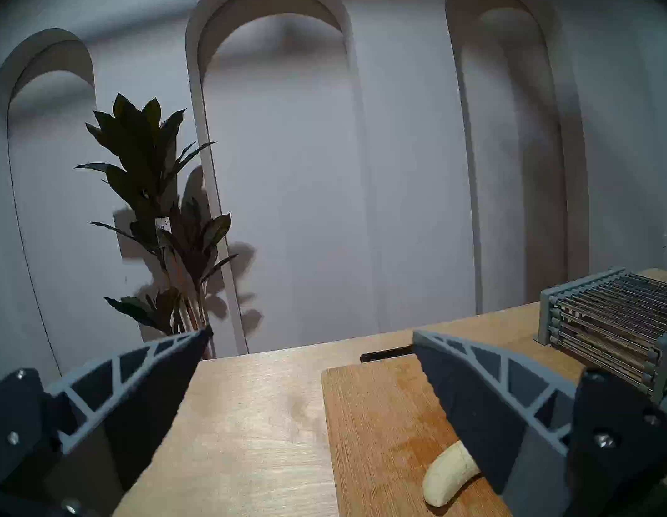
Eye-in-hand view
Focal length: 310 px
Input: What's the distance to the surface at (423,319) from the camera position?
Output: Its depth is about 1.65 m.
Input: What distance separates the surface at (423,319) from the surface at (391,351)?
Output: They're about 1.23 m apart.
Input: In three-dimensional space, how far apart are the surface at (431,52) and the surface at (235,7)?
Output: Roughly 1.06 m.
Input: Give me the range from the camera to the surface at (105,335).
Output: 1.64 m, roughly.
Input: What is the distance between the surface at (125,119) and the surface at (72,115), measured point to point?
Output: They're about 0.85 m apart.
